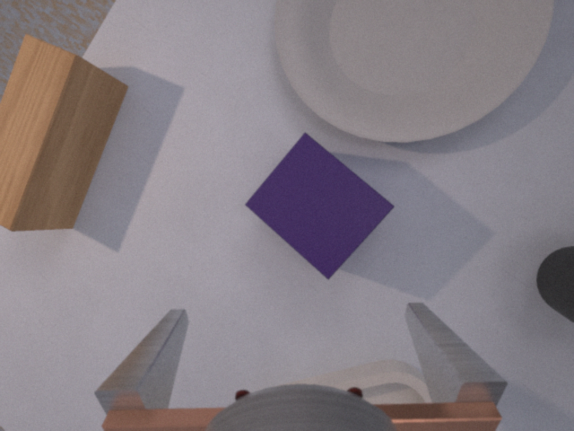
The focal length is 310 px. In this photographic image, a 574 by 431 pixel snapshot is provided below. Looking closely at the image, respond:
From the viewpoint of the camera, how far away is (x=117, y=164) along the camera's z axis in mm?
288

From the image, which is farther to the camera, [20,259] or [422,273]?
[20,259]

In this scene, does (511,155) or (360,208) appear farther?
(511,155)

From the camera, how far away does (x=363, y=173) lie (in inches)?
9.84

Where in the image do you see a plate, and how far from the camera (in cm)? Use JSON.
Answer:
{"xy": [408, 60], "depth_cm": 24.0}

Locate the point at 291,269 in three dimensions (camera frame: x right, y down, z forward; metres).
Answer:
(0.003, 0.045, 0.260)

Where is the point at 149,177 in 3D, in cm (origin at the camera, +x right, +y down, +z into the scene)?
(-12.5, -3.5, 28.3)

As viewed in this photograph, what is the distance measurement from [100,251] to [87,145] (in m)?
0.097

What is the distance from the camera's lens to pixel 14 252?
308 millimetres

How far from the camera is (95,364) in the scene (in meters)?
0.292

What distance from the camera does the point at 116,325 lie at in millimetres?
288

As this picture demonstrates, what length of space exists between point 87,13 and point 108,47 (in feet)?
3.994

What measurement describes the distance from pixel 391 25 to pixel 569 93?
13.8 cm

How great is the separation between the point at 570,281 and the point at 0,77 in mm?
1781

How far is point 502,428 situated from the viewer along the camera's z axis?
0.761 feet

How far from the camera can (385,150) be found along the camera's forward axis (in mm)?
247

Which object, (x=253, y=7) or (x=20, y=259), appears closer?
(x=253, y=7)

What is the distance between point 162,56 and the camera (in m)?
0.281

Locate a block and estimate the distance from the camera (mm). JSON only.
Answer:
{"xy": [318, 206], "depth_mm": 201}
